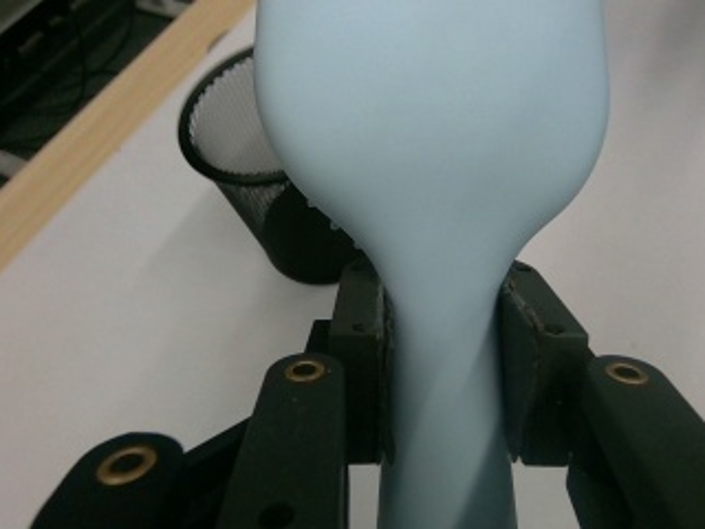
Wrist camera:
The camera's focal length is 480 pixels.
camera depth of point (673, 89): 29.3 cm
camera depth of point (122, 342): 29.2 cm
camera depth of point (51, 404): 28.2 cm
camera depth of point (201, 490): 6.6 cm
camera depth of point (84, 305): 31.1 cm
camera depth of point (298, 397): 6.6 cm
